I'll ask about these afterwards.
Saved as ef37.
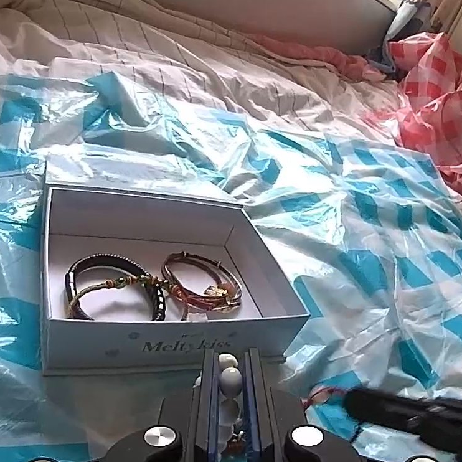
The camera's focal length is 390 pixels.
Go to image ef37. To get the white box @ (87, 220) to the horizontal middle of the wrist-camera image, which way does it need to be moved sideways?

right

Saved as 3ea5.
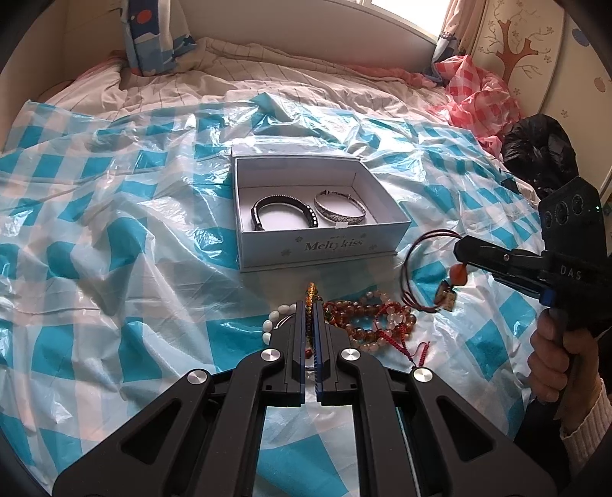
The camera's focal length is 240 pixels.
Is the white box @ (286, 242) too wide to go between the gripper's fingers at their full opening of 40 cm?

no

